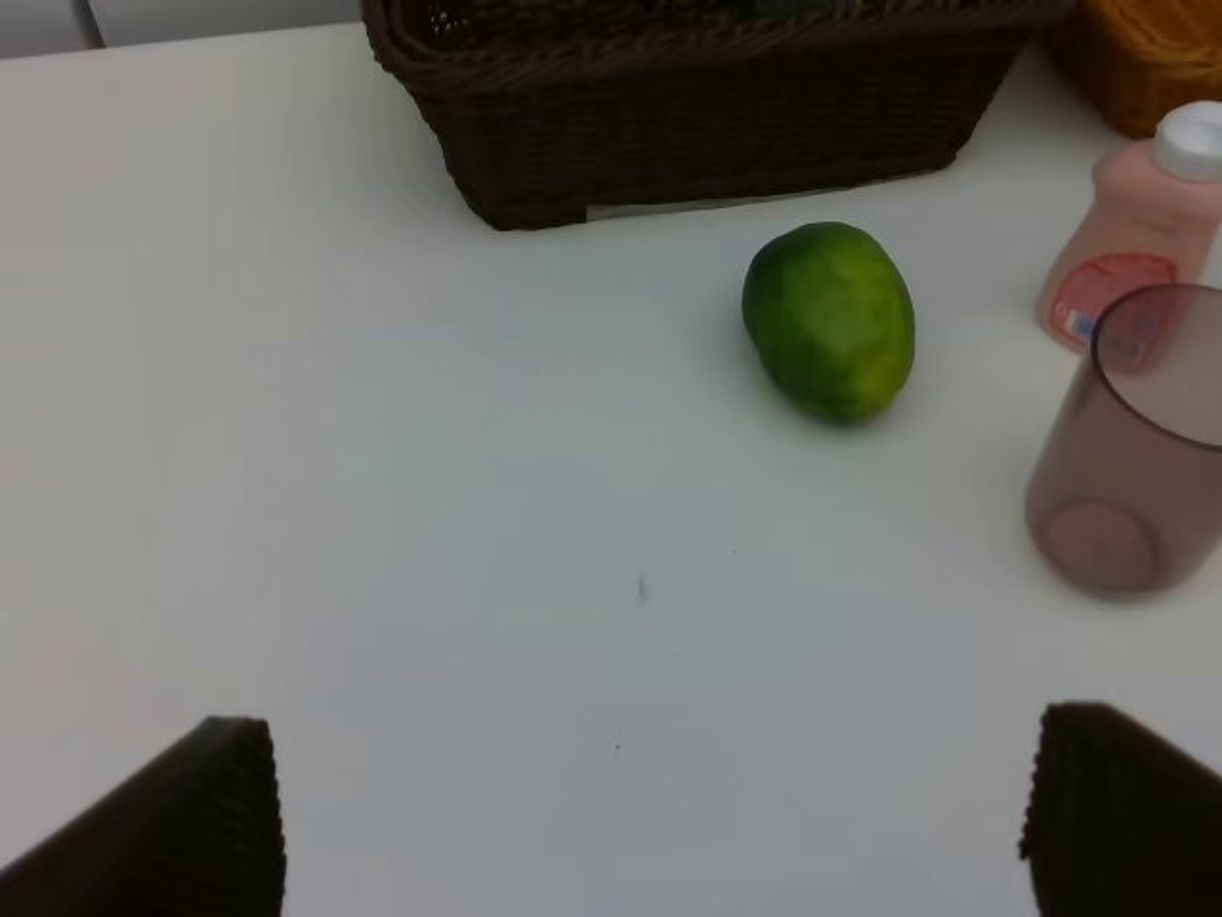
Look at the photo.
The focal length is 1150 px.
**Sweeping your eyes across this photo in one direction, from which side, right or left, should you start so that the green fruit at (x=831, y=319) is seen before the cup?
A: left B: right**
A

**Is the pixel column number of the green fruit at (x=831, y=319) lower than that of the image's centre column?
A: no B: yes**
A

**Would a gripper starting at the left edge of the image have more or less risk of hitting the cup than one at the right edge?
A: more B: less**
B

